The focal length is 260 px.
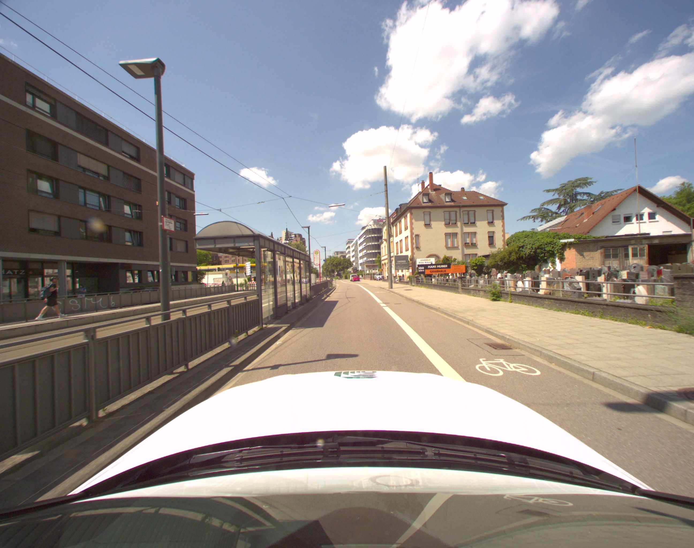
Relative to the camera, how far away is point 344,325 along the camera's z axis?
795 cm

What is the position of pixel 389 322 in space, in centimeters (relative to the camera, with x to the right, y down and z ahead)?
(121, 158, 830)

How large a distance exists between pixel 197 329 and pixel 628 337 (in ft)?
26.3

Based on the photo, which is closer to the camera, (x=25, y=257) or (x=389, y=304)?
(x=389, y=304)

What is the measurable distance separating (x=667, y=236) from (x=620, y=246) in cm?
280

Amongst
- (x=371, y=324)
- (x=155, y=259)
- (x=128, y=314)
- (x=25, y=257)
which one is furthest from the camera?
(x=155, y=259)

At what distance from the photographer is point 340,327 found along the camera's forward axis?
7577mm

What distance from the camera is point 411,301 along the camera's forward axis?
14644 mm

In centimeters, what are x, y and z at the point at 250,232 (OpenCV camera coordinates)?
(-285, -110, 730)

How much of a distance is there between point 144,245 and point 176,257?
16.5 ft

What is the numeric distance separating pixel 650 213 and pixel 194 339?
55.5 m

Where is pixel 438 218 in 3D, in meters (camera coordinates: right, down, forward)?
(13.23, -8.10, 39.57)

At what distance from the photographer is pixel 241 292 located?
30.0 meters

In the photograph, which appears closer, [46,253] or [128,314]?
[128,314]

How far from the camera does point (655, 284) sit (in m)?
5.60

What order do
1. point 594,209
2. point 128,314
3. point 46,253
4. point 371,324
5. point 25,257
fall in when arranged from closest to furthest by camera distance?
point 371,324 → point 128,314 → point 25,257 → point 46,253 → point 594,209

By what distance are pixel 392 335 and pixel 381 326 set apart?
1.17 metres

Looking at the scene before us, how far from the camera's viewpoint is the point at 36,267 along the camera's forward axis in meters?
20.8

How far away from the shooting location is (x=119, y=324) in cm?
291

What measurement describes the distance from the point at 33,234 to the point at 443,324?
28621 mm

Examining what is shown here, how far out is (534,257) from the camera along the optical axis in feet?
81.5

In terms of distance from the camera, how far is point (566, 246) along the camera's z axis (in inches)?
862

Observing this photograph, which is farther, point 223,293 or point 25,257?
point 223,293
